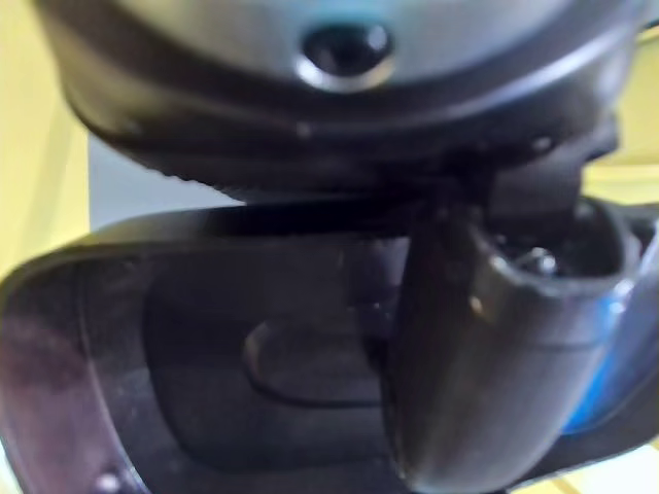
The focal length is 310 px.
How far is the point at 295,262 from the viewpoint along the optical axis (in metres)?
0.12

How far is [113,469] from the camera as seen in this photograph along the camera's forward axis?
0.417 feet

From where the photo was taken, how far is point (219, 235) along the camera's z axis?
0.07 m

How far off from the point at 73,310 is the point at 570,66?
0.15 meters

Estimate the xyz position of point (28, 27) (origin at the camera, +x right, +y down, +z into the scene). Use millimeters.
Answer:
(-306, -230, 281)

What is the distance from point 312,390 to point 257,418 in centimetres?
2.9

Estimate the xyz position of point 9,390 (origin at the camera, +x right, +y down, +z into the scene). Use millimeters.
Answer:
(-99, 38, 88)

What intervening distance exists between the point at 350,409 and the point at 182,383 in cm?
7.8

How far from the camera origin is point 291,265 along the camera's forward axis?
0.379 ft

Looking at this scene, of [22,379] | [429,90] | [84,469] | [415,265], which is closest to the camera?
[429,90]

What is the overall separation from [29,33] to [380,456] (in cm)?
47.6

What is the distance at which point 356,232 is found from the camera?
7.1 centimetres

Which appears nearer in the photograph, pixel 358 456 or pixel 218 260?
pixel 218 260

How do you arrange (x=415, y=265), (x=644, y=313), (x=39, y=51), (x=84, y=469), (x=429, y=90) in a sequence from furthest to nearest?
(x=39, y=51), (x=644, y=313), (x=84, y=469), (x=415, y=265), (x=429, y=90)

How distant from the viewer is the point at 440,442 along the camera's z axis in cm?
6.4

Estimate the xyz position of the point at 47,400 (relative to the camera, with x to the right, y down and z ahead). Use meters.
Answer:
(-0.100, 0.046, 0.102)

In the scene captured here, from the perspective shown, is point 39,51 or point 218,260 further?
point 39,51

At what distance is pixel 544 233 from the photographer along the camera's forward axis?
0.159 feet

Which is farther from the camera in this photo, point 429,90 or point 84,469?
point 84,469

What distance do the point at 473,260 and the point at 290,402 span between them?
0.12 meters

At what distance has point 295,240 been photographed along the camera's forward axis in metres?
0.07

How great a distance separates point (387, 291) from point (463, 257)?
74 millimetres

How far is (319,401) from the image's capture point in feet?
0.47
